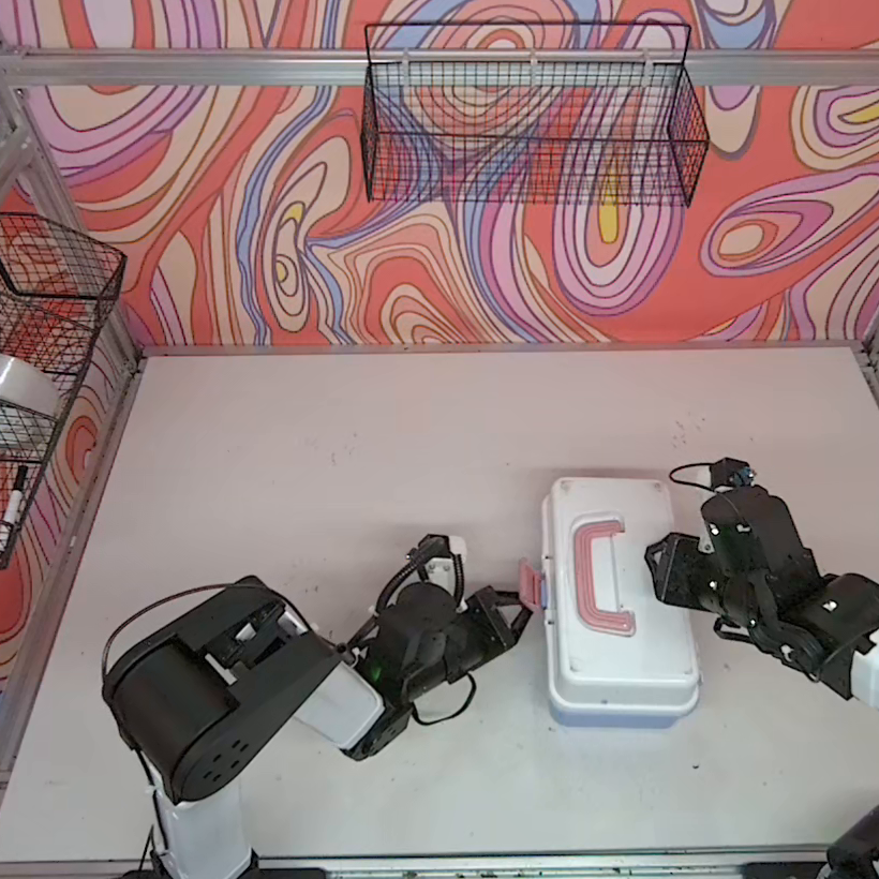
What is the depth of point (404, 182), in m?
1.067
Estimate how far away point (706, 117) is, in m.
1.007
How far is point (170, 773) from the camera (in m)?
0.475
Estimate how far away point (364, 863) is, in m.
0.788
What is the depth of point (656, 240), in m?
1.148
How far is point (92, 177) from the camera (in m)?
1.041
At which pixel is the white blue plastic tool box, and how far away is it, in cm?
(620, 654), 79.0 cm
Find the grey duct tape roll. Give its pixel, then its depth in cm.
(19, 382), 75.1 cm
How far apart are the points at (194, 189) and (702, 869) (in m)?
1.015
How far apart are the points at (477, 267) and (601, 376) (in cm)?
26.6
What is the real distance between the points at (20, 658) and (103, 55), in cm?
72.9
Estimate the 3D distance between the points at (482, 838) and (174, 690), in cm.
44.7
